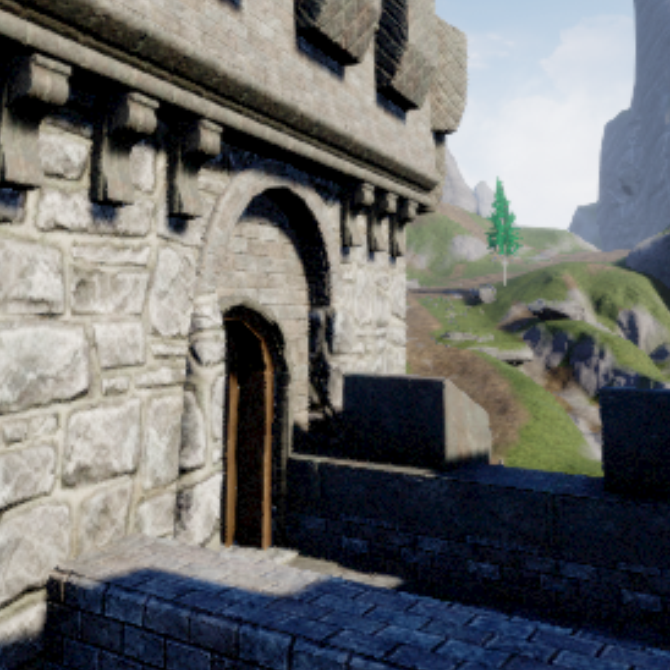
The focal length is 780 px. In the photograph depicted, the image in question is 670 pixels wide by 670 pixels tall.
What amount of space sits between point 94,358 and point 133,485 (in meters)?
1.17

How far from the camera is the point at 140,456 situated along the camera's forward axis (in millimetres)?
6758

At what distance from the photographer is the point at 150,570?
5.83 m

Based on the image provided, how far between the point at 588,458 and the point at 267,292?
38.4m

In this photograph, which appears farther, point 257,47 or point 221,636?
point 257,47

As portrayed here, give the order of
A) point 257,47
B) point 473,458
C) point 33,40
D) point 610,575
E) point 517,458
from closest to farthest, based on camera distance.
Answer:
point 33,40
point 257,47
point 610,575
point 473,458
point 517,458

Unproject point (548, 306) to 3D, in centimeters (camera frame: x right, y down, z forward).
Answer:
(1795, -275, 6621)

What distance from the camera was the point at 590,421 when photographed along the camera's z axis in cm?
5287

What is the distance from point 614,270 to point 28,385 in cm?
7640

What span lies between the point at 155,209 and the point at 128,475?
218 cm

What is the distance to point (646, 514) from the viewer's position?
296 inches

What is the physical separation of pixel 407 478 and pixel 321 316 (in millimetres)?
2439

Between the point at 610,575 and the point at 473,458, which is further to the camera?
the point at 473,458

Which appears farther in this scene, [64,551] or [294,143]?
[294,143]

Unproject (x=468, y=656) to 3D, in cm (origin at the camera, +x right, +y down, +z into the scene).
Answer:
(70, 162, 451)

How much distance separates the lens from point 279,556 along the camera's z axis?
9440 mm

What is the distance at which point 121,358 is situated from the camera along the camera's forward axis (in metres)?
6.44

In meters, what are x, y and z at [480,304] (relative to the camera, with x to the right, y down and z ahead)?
(14.05, -3.40, 76.20)

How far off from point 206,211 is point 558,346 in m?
58.1

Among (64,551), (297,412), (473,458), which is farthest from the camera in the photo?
(297,412)

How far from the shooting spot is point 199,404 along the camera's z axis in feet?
23.8

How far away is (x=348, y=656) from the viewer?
457 cm

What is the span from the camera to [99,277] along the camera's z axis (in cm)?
612
